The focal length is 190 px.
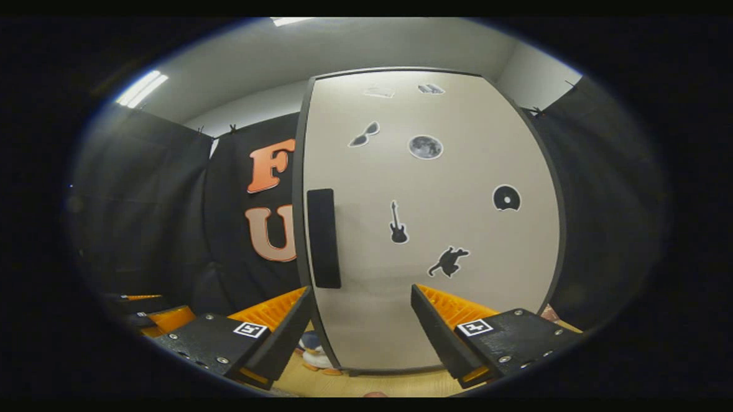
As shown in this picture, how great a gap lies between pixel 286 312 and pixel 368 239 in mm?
95

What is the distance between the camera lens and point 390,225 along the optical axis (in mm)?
157

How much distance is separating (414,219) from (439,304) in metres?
0.083

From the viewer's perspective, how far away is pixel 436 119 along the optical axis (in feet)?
0.537

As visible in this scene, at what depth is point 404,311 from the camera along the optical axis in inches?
5.81

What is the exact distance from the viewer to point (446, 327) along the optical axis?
66mm

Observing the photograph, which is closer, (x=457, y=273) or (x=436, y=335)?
(x=436, y=335)

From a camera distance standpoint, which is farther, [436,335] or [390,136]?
[390,136]

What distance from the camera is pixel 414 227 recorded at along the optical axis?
15.5cm

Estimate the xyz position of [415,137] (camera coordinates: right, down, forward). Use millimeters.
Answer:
(47, -75, 163)

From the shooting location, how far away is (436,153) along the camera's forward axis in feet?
0.525

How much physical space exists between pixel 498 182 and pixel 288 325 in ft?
0.708

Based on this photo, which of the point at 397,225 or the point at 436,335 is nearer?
the point at 436,335

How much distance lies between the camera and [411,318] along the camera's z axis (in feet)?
0.478

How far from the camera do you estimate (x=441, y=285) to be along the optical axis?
147 mm

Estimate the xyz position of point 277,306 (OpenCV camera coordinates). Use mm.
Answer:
(-55, 69, 89)

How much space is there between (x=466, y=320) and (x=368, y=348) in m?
0.141

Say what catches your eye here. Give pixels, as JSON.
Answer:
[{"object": "black bar handle", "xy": [324, 238]}]
